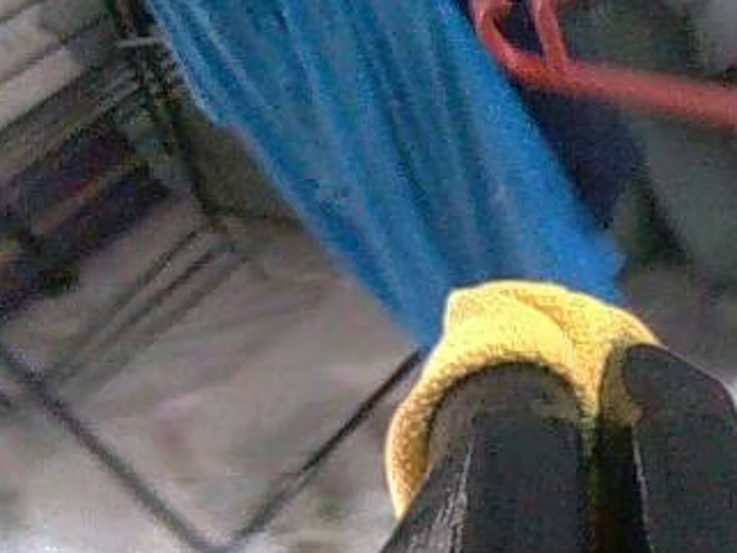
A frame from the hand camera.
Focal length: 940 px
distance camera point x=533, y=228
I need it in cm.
82.2
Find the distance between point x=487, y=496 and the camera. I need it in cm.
6.5
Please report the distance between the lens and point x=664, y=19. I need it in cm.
95.8
